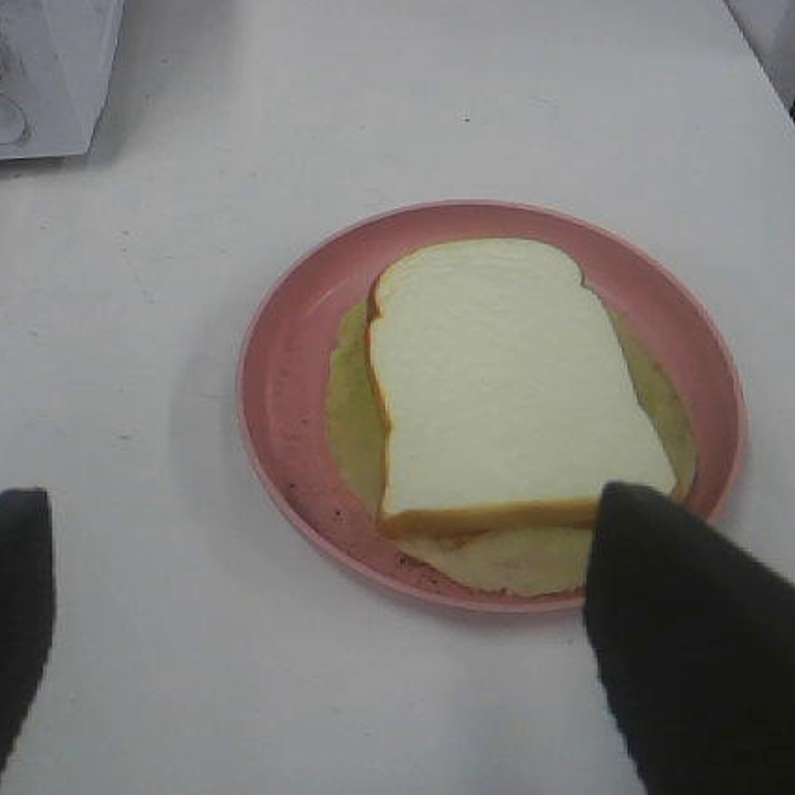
the pink plate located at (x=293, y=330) sideways correction (mm; use signs: + is right):
-6
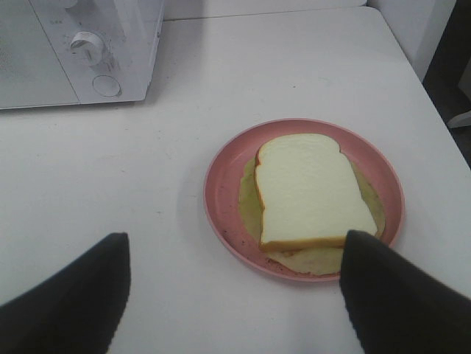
the round white knob located at (x=87, y=46) sideways correction (mm; positive means right):
-167
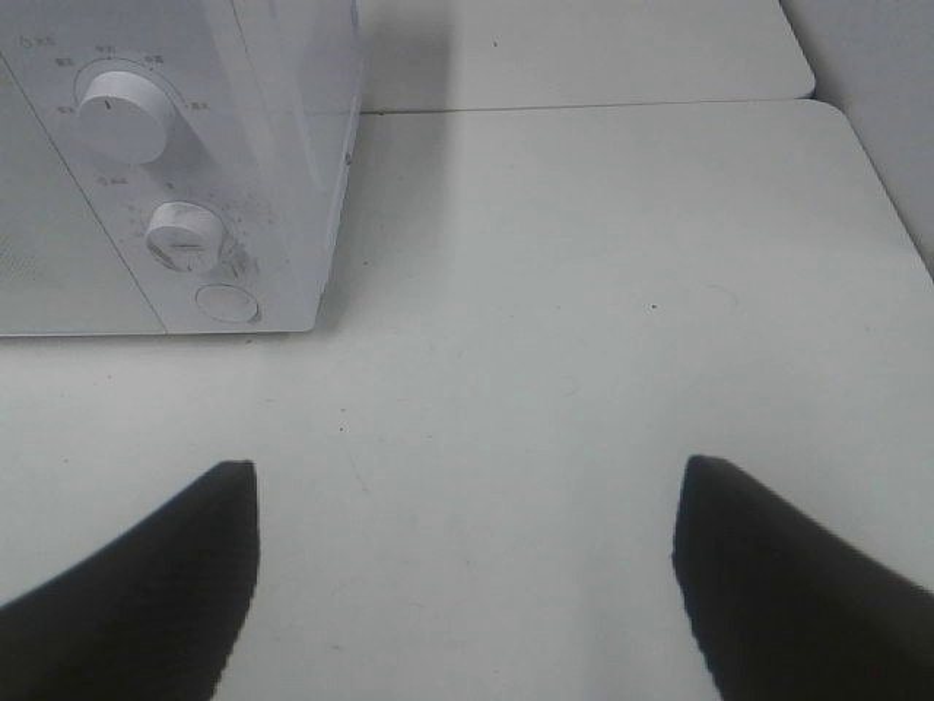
the round white knob located at (x=124, y=110) sideways correction (mm; count right as positive):
-139
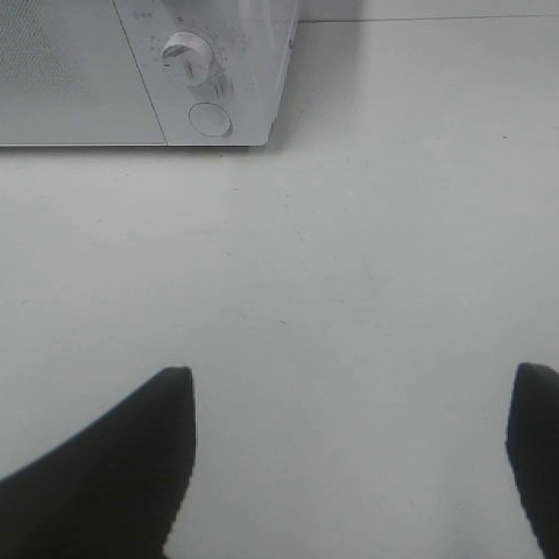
the round white knob located at (x=185, y=55) sideways correction (mm; positive means right):
-116
